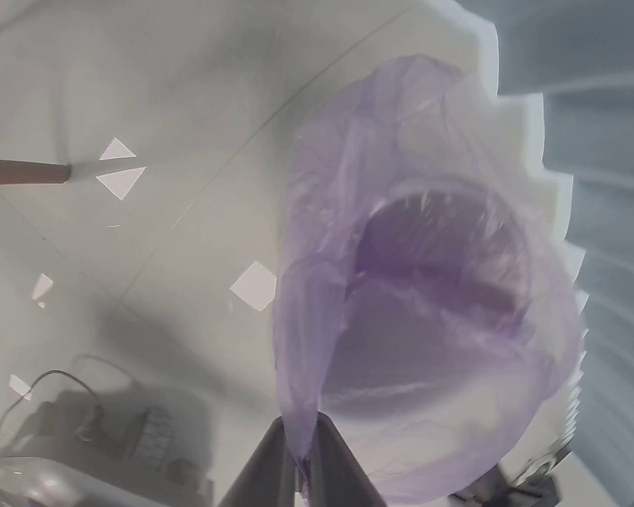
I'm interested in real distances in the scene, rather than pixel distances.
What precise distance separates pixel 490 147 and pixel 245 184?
1.310ft

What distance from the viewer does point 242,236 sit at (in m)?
0.365

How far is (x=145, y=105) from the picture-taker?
0.924 ft

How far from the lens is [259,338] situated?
417 millimetres

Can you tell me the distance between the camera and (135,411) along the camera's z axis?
1.349 feet

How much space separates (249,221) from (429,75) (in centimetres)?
35.2

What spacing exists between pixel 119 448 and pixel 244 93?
627 mm

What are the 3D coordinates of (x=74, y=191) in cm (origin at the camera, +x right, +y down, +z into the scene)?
(-34.8, -10.1, 28.3)

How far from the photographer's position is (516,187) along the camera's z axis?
0.439m

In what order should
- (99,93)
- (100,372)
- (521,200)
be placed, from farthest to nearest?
(521,200) → (100,372) → (99,93)

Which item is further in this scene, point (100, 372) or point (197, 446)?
point (197, 446)

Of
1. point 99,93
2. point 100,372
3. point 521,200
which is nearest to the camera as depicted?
point 99,93

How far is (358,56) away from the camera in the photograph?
322mm

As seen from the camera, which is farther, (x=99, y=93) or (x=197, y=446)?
(x=197, y=446)

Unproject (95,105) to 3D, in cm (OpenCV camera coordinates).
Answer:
(-29.7, -21.4, 26.0)

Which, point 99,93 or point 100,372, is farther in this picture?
point 100,372

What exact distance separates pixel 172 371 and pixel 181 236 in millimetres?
257

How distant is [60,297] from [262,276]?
35.9cm

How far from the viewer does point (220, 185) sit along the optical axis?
339 millimetres

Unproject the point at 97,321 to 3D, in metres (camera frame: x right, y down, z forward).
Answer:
(-0.374, 0.108, 0.344)

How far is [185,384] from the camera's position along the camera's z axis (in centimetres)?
41.6

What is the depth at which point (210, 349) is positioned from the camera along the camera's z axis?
0.404m

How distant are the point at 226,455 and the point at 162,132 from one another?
27.19 inches
